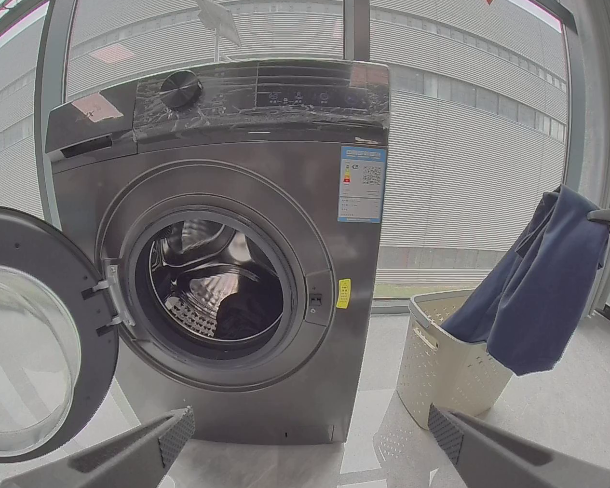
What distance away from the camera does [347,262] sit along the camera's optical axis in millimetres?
394

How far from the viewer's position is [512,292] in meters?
0.306

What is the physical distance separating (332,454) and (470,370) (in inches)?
16.69

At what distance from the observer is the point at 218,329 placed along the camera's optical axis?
558mm

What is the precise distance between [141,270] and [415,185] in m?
1.166

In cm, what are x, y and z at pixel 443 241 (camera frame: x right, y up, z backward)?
(73.6, 3.1, -123.3)

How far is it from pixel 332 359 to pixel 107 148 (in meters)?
0.543

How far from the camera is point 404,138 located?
1.098 metres

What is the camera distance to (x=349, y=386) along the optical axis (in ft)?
1.544

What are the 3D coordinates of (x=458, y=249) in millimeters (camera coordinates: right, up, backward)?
(845, -9, -1250)

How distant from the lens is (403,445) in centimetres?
52.4

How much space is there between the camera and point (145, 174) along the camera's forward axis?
35.0cm

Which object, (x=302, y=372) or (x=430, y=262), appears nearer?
(x=302, y=372)

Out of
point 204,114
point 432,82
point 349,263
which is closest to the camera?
point 204,114

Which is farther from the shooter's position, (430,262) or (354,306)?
(430,262)

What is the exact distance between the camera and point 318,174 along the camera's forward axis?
35.6cm

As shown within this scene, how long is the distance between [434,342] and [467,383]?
6.03 inches

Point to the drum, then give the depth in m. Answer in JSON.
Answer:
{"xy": [243, 302], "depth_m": 0.572}
